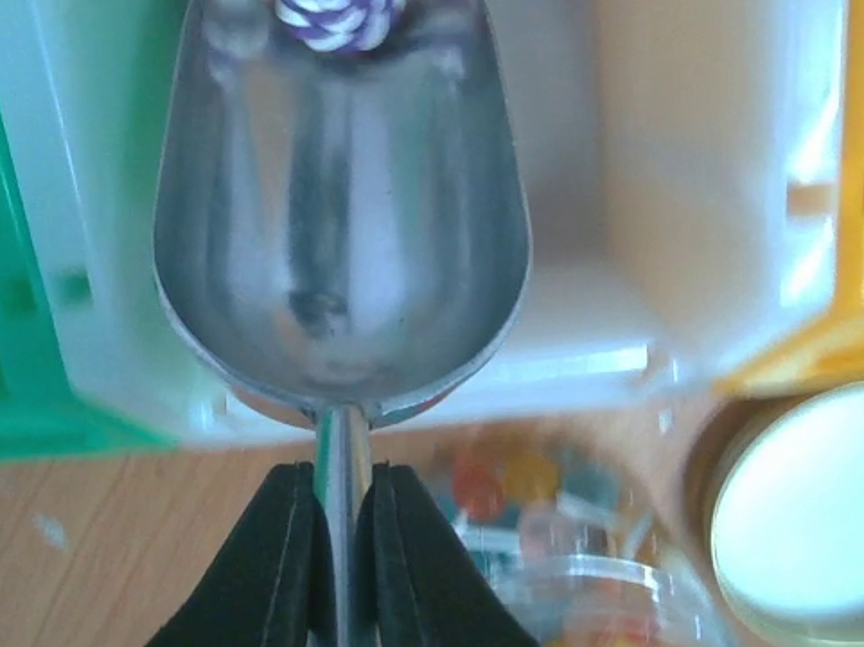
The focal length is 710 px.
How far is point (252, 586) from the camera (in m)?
0.062
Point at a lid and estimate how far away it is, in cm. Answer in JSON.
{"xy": [816, 529], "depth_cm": 19.7}
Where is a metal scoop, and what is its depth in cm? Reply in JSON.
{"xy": [343, 229], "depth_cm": 11.5}
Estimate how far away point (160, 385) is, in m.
0.132
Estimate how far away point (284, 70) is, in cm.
12.9
